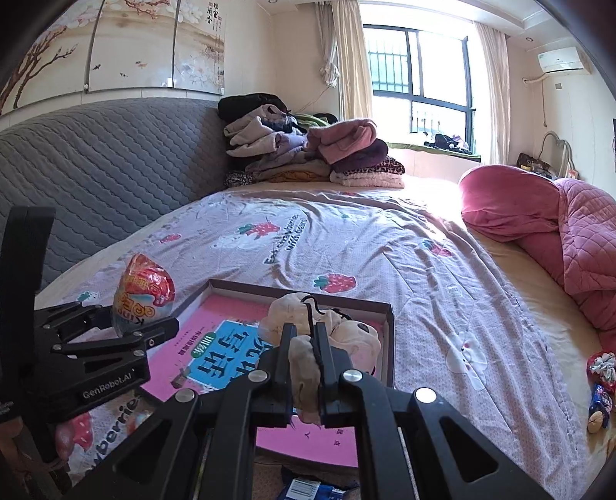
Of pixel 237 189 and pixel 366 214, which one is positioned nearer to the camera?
pixel 366 214

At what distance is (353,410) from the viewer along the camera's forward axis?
2.64 inches

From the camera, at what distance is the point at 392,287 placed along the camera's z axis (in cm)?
39.0

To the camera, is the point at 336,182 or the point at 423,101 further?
the point at 423,101

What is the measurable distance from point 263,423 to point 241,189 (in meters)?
1.124

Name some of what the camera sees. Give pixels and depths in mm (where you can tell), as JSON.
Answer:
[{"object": "box", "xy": [239, 350], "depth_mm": 284}, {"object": "cream fabric scrunchie", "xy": [331, 329]}]

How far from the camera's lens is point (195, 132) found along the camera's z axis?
0.996 metres

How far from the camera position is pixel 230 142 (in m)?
1.155

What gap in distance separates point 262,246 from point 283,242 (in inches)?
1.98

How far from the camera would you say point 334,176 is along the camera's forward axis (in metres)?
1.122

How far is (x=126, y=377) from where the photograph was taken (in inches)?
3.56

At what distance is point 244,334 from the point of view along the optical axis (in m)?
0.310

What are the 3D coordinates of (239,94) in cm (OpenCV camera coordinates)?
(-58.3, -154.2, 159.9)

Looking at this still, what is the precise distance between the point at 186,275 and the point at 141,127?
0.784 meters

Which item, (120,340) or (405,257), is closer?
(120,340)

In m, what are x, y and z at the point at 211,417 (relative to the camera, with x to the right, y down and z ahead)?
(-0.031, 0.049, 0.063)

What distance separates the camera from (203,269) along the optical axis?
18.08 inches

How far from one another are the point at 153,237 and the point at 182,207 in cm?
35.5
